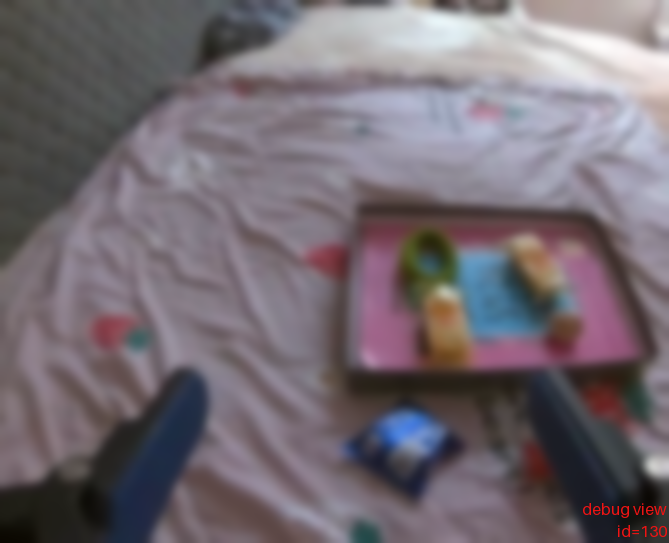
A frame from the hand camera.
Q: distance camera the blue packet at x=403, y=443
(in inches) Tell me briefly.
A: Approximately 13.2 in.
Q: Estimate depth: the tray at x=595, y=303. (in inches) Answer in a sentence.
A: I'd estimate 17.6 in.
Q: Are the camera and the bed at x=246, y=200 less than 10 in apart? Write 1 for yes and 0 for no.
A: 0
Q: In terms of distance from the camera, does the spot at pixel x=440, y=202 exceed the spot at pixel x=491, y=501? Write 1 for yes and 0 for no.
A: 1
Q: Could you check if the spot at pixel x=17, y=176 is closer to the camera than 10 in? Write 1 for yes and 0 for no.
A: 0
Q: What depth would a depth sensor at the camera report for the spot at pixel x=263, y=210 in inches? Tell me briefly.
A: 22.7 in or so.
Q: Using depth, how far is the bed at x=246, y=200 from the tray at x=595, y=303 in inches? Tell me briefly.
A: Best guess: 17.6 in.
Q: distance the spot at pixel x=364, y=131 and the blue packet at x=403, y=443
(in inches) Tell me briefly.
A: 20.2 in or so.
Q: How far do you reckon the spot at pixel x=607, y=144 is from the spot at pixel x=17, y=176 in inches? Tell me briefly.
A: Just about 37.6 in.
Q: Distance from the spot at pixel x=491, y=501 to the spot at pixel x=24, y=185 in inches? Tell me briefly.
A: Around 27.9 in, point to point.
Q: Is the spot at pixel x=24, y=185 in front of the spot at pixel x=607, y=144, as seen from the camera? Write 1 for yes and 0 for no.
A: 1
